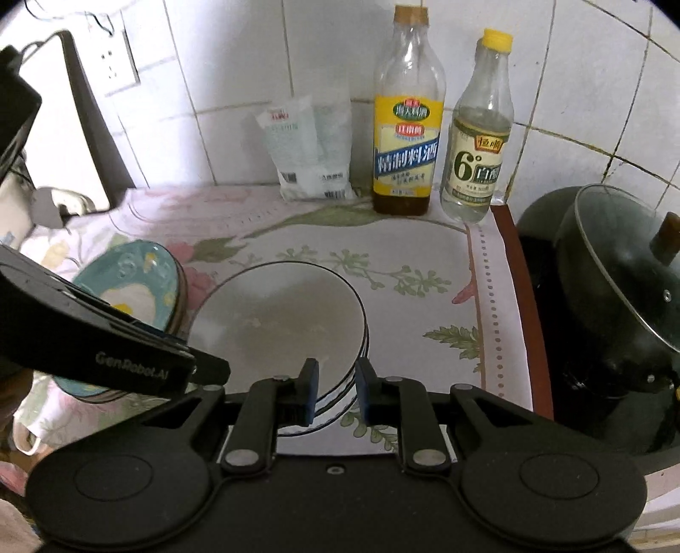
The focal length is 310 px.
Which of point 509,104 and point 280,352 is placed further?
point 509,104

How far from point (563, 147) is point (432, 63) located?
215 millimetres

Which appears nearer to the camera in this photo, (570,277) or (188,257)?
(570,277)

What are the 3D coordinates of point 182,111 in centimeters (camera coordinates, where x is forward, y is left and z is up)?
(34.9, 21.2, 25.5)

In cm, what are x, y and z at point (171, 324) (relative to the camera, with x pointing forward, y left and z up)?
(26.0, 14.8, -2.7)

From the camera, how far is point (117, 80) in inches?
11.49

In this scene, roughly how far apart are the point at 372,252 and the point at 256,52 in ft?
0.910

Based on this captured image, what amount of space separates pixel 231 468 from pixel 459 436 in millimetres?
59

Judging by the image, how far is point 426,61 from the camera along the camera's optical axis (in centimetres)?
23.7

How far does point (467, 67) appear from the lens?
26.0 centimetres

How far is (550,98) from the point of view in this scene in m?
0.256

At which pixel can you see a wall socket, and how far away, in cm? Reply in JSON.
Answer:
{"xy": [117, 64], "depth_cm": 27.0}

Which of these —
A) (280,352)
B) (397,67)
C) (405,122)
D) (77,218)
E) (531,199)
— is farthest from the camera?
(77,218)

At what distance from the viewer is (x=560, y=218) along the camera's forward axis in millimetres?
383

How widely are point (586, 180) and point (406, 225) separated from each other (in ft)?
0.947

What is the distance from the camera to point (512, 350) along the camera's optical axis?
10.61 inches

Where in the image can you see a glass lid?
(616, 288)

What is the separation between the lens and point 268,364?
17.8cm

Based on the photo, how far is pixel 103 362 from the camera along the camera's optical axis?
73 mm

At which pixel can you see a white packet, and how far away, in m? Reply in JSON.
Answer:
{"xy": [310, 148], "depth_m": 0.346}
